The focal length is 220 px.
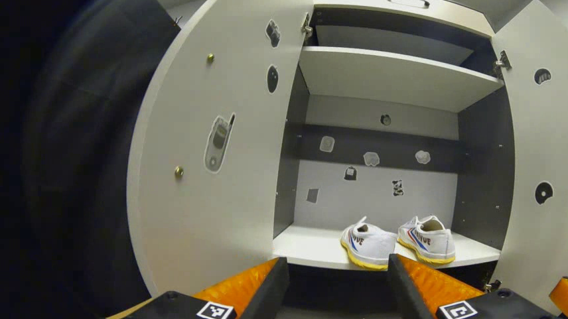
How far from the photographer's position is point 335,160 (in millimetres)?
630

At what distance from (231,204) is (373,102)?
0.578m

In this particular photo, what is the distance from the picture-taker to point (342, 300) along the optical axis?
46.2cm

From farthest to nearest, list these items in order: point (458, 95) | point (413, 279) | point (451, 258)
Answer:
point (458, 95) > point (451, 258) > point (413, 279)

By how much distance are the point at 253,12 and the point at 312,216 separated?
1.950 feet

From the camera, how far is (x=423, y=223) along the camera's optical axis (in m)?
0.337

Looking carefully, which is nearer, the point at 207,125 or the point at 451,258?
the point at 207,125

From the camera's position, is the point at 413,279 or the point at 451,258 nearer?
the point at 413,279

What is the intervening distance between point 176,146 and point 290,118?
386mm

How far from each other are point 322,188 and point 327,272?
0.320 m

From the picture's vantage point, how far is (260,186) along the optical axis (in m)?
0.293

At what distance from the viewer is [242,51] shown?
0.197 metres

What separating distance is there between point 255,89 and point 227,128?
7.6 centimetres

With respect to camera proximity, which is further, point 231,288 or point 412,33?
point 412,33

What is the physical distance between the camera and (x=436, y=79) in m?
0.386

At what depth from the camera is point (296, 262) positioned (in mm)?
339

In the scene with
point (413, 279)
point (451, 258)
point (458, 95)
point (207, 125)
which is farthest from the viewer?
point (458, 95)

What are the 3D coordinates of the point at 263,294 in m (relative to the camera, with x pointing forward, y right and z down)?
(0.097, -0.017, 0.084)

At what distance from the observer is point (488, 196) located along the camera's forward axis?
32.5 centimetres

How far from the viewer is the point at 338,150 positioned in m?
0.631

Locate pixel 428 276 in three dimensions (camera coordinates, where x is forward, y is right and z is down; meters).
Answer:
(0.085, 0.080, 0.081)

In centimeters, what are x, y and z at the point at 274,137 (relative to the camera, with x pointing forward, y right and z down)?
(33.3, -1.6, -3.9)

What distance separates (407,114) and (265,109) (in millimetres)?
518
